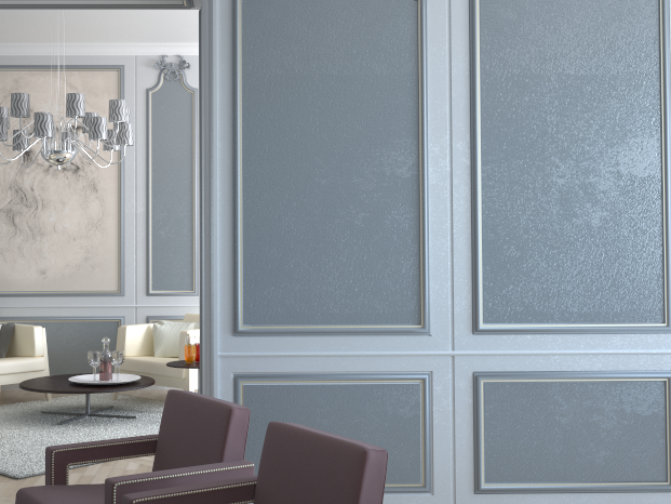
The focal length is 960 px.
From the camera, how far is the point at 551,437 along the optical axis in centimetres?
411

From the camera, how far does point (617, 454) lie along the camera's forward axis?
4134 millimetres

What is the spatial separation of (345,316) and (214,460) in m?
1.28

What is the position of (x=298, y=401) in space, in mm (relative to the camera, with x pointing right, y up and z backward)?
(-155, -622, -4008)

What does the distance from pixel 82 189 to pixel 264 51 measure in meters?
3.91

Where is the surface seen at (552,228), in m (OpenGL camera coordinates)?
(0.91, 0.10, -4.11)

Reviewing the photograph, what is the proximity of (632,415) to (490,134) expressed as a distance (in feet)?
4.33

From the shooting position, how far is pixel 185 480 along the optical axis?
8.88 feet

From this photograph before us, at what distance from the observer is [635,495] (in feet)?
13.6

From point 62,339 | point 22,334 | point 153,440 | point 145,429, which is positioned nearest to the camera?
point 153,440

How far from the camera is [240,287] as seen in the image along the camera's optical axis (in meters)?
3.98

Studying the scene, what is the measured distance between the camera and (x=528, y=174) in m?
4.10

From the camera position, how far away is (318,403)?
4012 millimetres

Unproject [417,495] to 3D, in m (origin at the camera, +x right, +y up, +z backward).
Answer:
(0.34, -1.01, -4.05)

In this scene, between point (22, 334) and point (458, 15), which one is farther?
point (22, 334)

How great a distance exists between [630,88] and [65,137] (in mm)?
3924

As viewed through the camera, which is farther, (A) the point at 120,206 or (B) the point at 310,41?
(A) the point at 120,206

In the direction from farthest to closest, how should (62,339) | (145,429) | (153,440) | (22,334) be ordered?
(62,339) > (22,334) > (145,429) > (153,440)

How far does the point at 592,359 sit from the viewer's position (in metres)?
4.12

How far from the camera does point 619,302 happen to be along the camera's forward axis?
414 cm

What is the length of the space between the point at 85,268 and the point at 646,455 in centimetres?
473

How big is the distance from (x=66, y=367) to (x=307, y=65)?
14.3 feet

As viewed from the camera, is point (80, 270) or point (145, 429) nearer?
point (145, 429)
